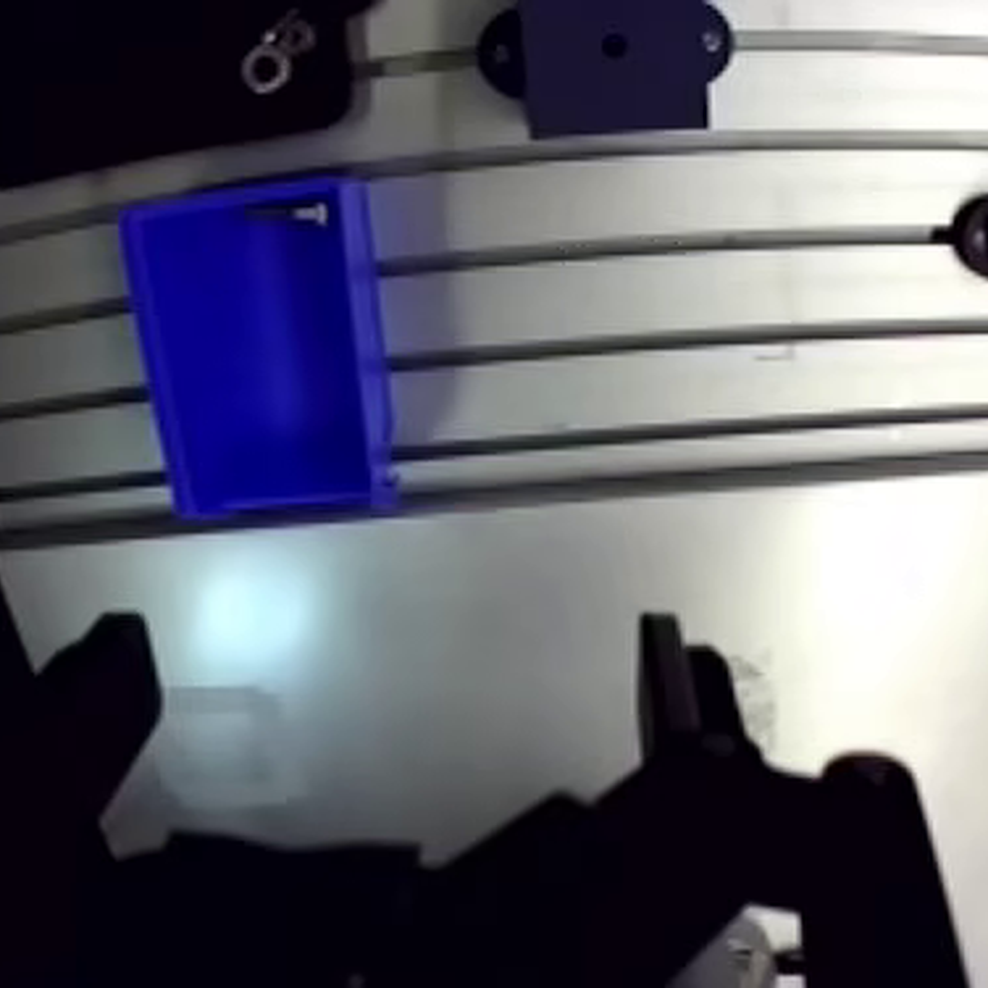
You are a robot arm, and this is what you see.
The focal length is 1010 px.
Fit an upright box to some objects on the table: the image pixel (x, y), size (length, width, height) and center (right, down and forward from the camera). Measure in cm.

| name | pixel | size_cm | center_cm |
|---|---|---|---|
| blue plastic bin | [256, 308] | [16.2, 10.9, 7.7] | [-10.4, -6.7, 47.1] |

